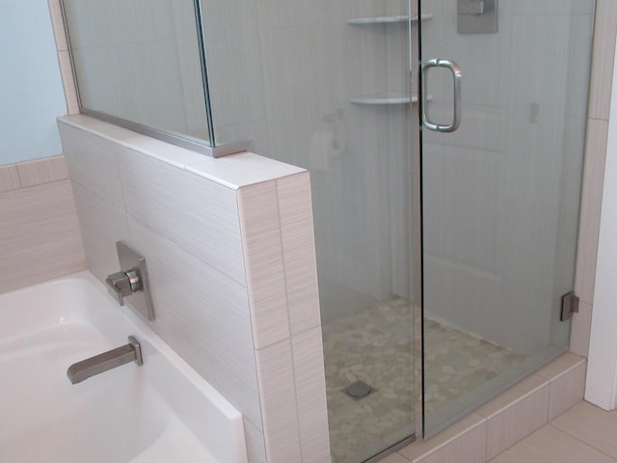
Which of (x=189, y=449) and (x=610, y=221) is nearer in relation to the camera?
(x=189, y=449)

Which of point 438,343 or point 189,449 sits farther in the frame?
point 438,343

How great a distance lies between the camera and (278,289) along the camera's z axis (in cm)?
119

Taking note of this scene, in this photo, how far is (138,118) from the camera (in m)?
1.60

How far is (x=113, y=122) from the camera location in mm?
1730

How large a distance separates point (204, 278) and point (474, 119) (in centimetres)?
83

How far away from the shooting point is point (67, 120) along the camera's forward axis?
6.07 feet

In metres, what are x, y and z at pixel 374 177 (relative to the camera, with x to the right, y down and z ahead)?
(0.17, -0.14, 1.67)

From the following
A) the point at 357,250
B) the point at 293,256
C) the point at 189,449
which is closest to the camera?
the point at 293,256

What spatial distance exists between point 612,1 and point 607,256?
695 mm

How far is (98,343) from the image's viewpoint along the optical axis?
1.90 m

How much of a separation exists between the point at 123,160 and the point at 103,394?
618 mm

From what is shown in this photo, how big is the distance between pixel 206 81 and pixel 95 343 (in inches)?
38.5

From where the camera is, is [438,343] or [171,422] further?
[438,343]

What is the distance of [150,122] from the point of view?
60.6 inches

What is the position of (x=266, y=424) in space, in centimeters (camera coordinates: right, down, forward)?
(-8, 36, 125)

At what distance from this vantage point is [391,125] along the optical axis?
5.39 feet

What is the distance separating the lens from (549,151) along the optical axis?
1.88m

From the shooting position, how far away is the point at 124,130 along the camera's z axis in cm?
165

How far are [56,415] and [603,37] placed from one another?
1.77 meters

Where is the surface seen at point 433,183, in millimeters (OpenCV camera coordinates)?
(314, -120, 1677)

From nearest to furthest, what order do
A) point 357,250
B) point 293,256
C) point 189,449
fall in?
point 293,256
point 189,449
point 357,250

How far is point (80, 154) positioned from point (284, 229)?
0.89m
